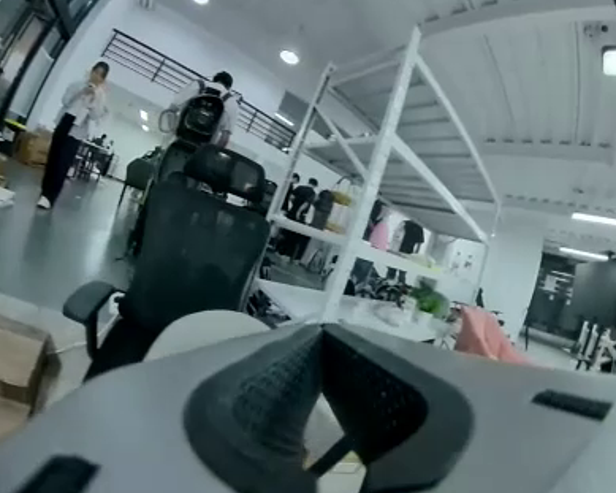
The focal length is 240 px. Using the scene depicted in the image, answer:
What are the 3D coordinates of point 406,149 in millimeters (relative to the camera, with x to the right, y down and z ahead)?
(372, -358, 799)

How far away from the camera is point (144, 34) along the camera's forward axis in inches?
146.26

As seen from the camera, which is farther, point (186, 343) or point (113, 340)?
point (113, 340)

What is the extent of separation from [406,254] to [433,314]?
1.647 feet

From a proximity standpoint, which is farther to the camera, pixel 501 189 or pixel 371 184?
pixel 501 189

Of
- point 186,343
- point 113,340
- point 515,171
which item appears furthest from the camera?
point 515,171

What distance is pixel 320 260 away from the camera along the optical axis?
442.7 centimetres

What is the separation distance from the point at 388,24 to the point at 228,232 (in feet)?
6.745

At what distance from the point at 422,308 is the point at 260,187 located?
1.328 meters

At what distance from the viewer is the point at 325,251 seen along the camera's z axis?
172.98 inches

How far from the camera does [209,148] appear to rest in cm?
87.4

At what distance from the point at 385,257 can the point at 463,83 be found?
219.6 centimetres

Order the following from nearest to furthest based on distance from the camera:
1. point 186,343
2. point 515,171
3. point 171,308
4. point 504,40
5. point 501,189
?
point 186,343 → point 171,308 → point 504,40 → point 515,171 → point 501,189

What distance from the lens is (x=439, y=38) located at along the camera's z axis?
1203mm

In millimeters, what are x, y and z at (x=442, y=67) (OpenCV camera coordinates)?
(1264, -1636, 1627)

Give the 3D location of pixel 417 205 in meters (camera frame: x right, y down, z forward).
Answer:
(0.780, -0.280, 1.573)

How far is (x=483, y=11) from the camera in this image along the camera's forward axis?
870mm

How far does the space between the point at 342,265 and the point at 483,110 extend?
263.3 cm

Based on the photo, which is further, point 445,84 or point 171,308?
point 445,84

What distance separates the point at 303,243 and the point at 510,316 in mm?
4655

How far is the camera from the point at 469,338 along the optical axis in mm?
1273

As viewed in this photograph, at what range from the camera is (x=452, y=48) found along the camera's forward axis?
1371mm

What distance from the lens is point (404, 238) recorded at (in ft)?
4.685
